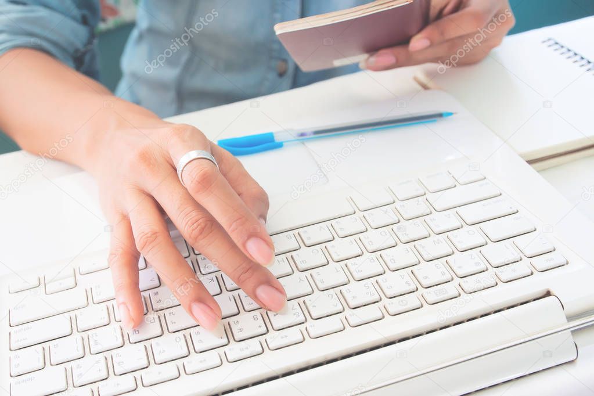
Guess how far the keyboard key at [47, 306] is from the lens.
38.7cm

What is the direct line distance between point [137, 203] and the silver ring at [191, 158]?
4.1cm

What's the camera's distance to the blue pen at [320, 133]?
48.1cm

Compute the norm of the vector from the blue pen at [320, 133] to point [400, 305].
14.5cm

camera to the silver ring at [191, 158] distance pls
41.0cm

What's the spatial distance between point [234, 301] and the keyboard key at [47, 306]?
9.3cm

